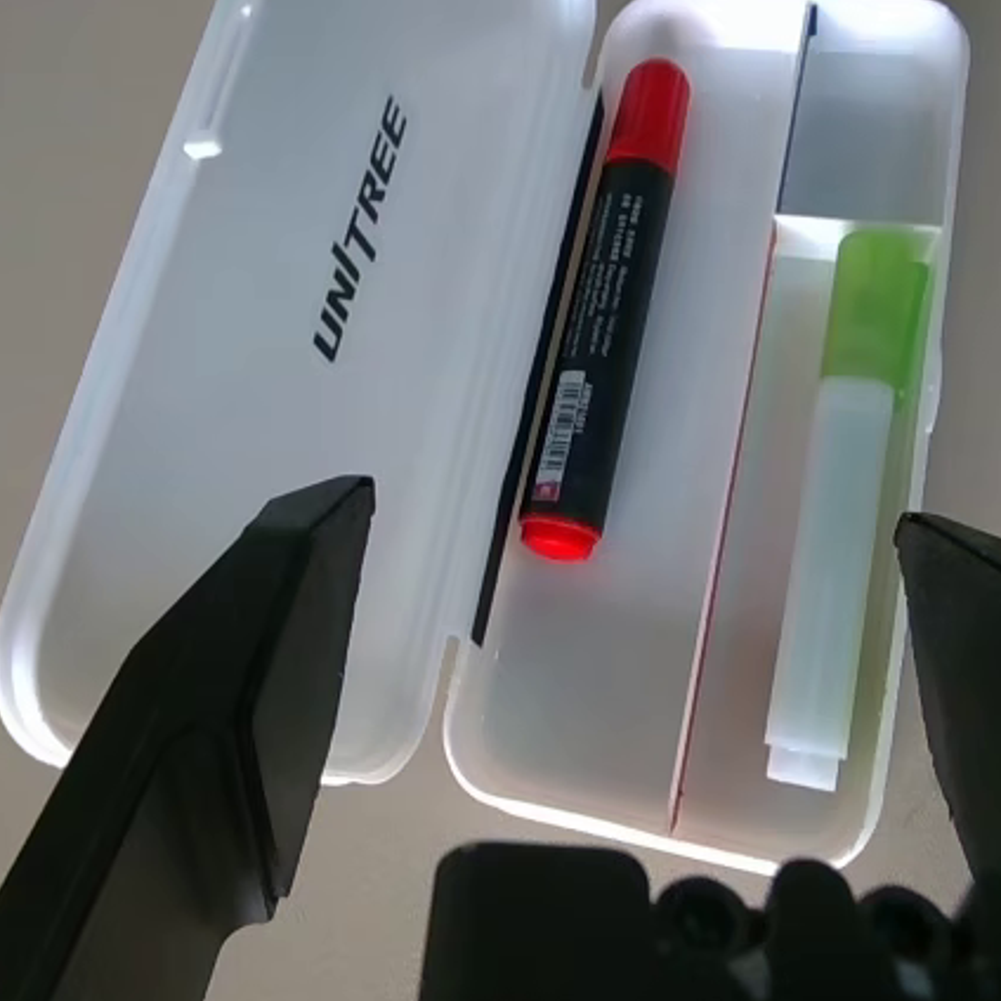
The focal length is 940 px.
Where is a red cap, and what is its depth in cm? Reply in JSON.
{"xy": [655, 97], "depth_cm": 22.6}
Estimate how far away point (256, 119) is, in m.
0.149
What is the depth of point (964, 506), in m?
0.198
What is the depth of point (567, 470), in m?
0.198
